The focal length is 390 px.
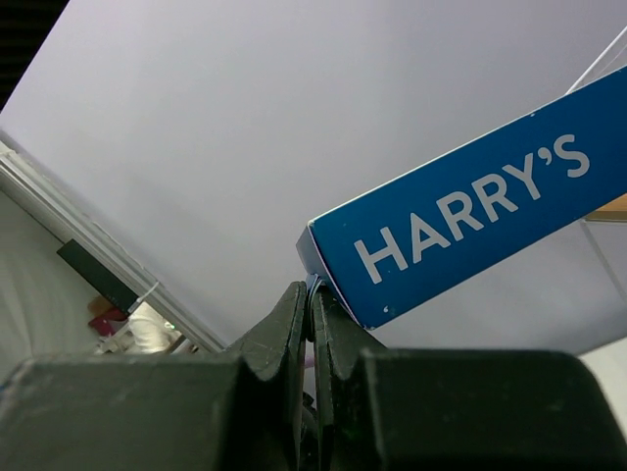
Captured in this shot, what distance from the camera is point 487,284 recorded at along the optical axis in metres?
0.626

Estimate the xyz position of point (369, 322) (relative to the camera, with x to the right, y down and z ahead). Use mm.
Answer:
(17, 26, 114)

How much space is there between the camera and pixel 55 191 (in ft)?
2.217

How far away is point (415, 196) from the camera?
121 mm

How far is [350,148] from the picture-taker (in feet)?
1.871

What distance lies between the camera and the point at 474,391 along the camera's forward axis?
3.1cm

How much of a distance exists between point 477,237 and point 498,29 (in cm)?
47.2

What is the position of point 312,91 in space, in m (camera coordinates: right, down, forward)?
(0.001, -0.201, 0.544)

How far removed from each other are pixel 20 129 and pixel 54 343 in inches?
107.39

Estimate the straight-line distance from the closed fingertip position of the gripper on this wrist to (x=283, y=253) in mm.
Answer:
522

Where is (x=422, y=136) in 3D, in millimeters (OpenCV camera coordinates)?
(157, -137, 544)

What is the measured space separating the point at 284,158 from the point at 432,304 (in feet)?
1.146

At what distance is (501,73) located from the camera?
1.616 ft

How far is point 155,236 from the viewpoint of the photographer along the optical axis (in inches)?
27.55

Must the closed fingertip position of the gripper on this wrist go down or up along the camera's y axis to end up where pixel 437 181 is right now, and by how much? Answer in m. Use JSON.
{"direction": "up", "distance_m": 0.036}

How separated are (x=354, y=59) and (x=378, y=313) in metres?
0.480

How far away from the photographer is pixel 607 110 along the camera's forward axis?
0.130 m

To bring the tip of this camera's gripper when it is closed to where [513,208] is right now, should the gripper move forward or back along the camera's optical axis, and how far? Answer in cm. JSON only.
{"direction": "back", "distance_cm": 2.8}

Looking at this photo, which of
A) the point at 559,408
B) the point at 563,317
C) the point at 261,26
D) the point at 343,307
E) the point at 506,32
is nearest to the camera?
the point at 559,408

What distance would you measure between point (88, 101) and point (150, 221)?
214 millimetres

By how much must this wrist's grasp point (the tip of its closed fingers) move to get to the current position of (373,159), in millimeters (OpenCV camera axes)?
(95, -129, 422)

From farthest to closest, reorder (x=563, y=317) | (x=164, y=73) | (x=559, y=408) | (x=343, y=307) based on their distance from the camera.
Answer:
(x=563, y=317) → (x=164, y=73) → (x=343, y=307) → (x=559, y=408)

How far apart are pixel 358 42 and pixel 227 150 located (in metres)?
0.247

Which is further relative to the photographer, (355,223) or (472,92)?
(472,92)

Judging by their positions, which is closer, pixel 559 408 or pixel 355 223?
pixel 559 408

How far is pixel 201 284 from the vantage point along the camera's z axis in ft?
2.399
